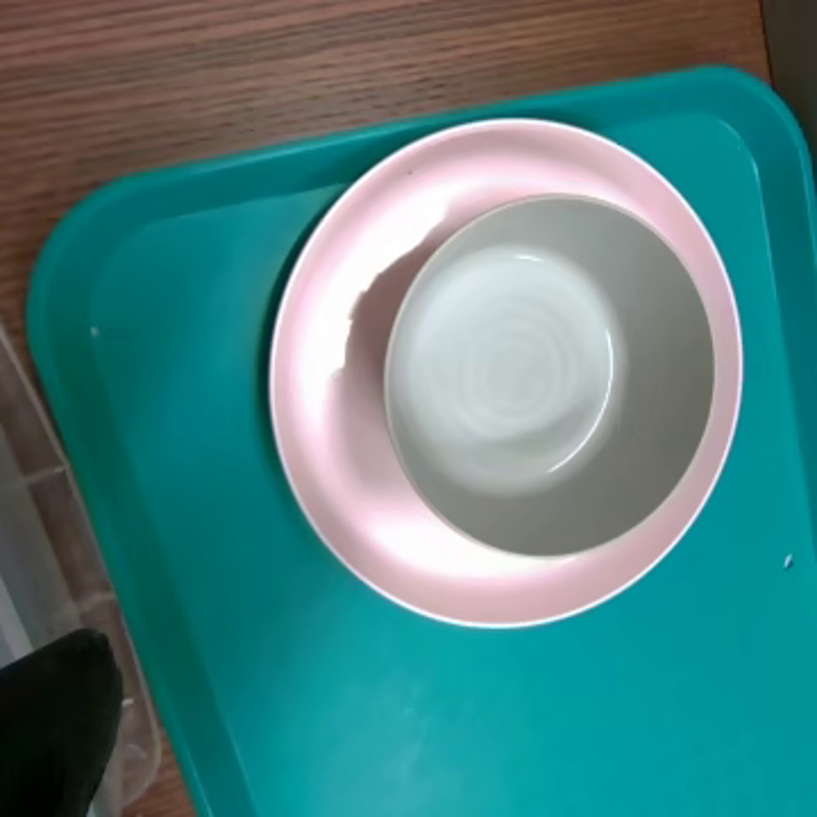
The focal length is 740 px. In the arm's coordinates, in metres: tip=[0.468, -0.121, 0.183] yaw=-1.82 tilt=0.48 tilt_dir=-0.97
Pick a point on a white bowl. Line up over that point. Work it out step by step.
White bowl: at (550, 355)
Spot straight below the gripper: (309, 456)
Gap right in the image ≈ 0.095 m
Gap up in the image ≈ 0.036 m
Image right, in the arm's axes = (cos(yaw), sin(yaw)) = (cos(-1.82), sin(-1.82)) = (-0.247, -0.969)
Image up, in the arm's axes = (-sin(yaw), cos(yaw)) = (0.969, -0.247)
Move = gap right × image right + gap up × image up = 0.095 × (-0.247, -0.969) + 0.036 × (0.969, -0.247) = (0.011, -0.101) m
Target = tip + move = (0.468, -0.121) + (0.011, -0.101) = (0.479, -0.222) m
Length of the move = √(0.011² + (-0.101)²) = 0.102 m
Lined up before moving (within 0.02 m)? 0.102 ≥ 0.02, so no
